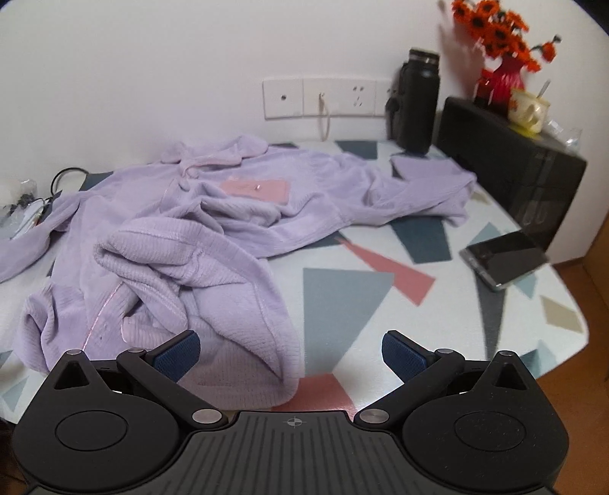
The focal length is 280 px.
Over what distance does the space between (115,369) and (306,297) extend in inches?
9.65

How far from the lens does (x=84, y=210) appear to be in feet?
1.332

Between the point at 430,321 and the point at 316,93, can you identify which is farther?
the point at 316,93

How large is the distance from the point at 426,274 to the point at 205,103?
1.833 feet

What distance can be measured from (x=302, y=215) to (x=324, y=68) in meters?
0.392

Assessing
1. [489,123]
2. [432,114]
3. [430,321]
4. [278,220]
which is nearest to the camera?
[430,321]

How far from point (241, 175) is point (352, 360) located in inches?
14.61

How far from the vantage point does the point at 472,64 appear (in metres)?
0.512

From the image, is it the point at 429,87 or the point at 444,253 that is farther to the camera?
the point at 429,87

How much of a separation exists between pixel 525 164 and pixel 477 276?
0.287 meters

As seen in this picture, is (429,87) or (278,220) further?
(429,87)

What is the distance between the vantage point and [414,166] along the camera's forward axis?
0.523m

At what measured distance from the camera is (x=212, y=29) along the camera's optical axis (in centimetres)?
43.0

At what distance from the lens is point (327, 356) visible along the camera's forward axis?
259 mm

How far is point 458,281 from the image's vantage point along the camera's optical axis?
1.027 feet

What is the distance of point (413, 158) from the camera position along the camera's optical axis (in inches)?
21.47

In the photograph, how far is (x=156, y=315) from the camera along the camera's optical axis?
24.2cm

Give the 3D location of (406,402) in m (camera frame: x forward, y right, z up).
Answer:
(0.062, 0.029, -0.036)

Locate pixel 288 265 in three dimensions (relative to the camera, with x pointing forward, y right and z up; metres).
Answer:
(0.346, -0.004, -0.003)

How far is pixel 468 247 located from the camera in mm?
337

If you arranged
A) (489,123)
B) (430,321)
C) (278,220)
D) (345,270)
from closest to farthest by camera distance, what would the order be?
(430,321) < (345,270) < (278,220) < (489,123)

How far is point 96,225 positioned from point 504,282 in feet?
2.012

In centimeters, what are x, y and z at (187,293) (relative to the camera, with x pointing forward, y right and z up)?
(29.0, -11.2, -3.3)
